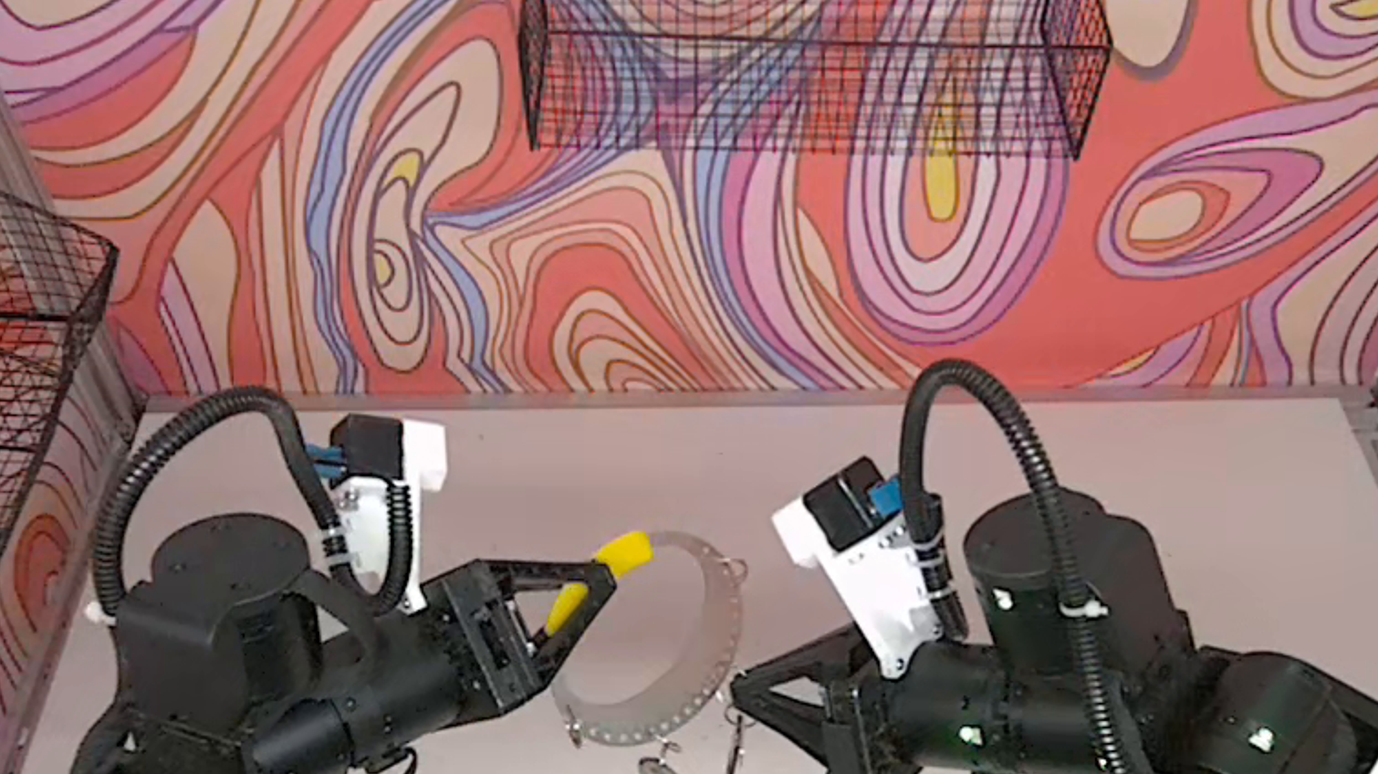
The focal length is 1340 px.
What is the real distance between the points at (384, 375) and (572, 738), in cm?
70.0
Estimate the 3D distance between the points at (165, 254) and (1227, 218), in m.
0.917
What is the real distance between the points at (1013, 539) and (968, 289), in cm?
72.7
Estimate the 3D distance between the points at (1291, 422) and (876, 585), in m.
0.813
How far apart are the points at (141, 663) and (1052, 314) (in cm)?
93.9
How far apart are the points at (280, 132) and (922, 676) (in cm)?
75.6
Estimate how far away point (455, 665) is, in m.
0.586
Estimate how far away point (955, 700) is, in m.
0.578
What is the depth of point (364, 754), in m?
0.566
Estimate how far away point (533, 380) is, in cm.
127.5
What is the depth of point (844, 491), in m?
0.586
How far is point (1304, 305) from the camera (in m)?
1.222
